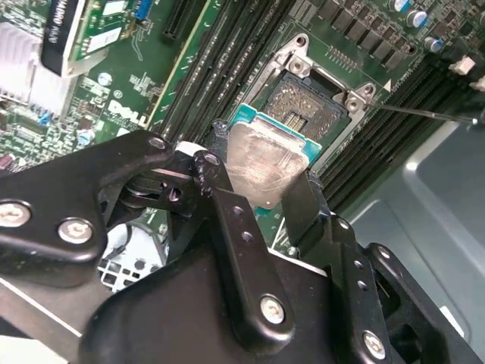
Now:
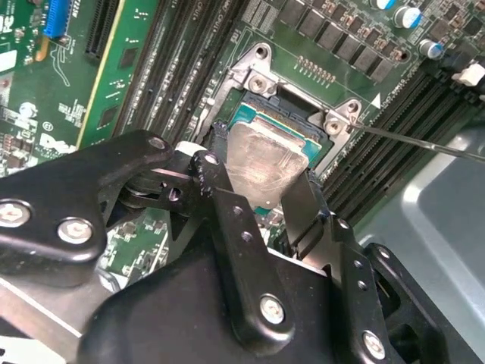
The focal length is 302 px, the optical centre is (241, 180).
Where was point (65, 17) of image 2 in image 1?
[150, 4]
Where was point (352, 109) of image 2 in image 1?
[367, 91]
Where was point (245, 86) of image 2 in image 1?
[286, 67]
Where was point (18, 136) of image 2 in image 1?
[91, 102]
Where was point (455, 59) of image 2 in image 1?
[451, 53]
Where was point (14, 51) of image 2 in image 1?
[120, 28]
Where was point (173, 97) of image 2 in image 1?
[227, 74]
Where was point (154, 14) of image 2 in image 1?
[222, 6]
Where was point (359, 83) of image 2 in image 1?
[375, 70]
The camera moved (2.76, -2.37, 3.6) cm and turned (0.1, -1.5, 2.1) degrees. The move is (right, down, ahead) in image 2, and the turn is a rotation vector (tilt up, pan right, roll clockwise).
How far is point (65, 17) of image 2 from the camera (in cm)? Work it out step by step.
Match in image 1: (150, 4)
Lens distortion: small
With the camera's turn undone = (150, 4) rotated by (-0.1, 1.5, -2.1) degrees = (152, 9)
Disparity in x = 152 - 65 = 87 px
Pixels from centre = 152 - 241 = -89 px
Depth = (focal length * move right - pixels from centre * move ahead) / disparity = (302 * 2.76 - (-89) * 3.6) / 87 = (833.52 - (-320.4)) / 87 = 1153.92 / 87 = 13.3 cm
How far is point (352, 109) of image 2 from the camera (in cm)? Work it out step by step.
Match in image 1: (367, 91)
Lens distortion: small
With the camera's turn undone = (367, 91) rotated by (-0.1, 1.5, -2.1) degrees = (373, 86)
Disparity in y = 86 - 109 = -23 px
Pixels from centre = 86 - 180 = -94 px
Depth = (focal length * move down - pixels from centre * move ahead) / disparity = (302 * (-2.37) - (-94) * 3.6) / (-23) = (-715.74 - (-338.4)) / (-23) = -377.34 / (-23) = 16.4 cm
